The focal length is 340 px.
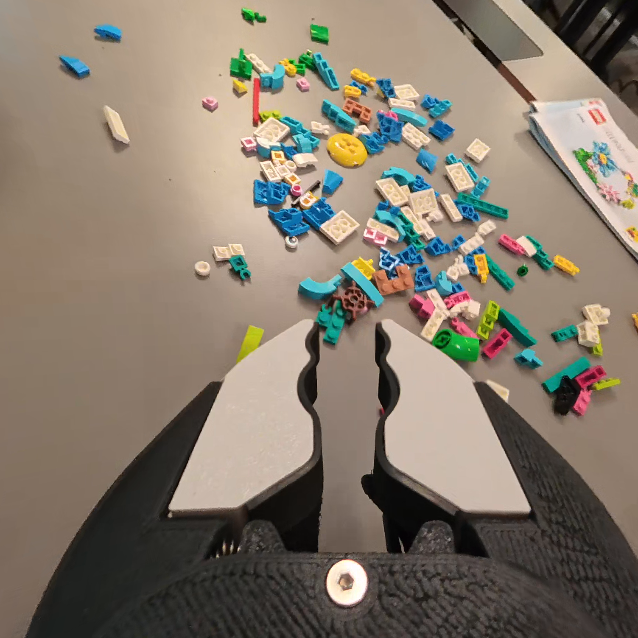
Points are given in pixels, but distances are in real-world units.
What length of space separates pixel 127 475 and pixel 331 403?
12.3 cm

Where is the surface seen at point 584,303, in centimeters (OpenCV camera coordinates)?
(21.3, -1.0, 25.6)

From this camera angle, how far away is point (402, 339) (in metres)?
0.107

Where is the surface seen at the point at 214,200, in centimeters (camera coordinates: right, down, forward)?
(-6.4, -7.2, 23.0)

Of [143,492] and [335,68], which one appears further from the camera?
[335,68]

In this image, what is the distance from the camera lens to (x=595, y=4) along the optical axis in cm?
141.2

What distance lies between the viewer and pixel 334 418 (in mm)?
180

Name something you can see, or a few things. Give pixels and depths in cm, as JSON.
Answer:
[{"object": "scattered bricks", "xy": [383, 202], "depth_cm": 26.1}, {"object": "instruction booklet", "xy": [612, 184], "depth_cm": 33.1}]

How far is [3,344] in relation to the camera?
16.9 centimetres

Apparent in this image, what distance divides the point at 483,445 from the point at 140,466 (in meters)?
0.072

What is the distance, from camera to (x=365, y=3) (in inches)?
15.16

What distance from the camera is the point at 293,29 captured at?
13.18 inches

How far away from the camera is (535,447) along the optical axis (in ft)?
0.224

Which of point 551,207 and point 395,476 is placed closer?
point 395,476

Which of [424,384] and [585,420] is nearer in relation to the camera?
[424,384]

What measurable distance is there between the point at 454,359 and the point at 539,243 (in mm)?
140

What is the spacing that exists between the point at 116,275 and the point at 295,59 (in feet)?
0.812

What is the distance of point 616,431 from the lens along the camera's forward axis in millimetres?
208
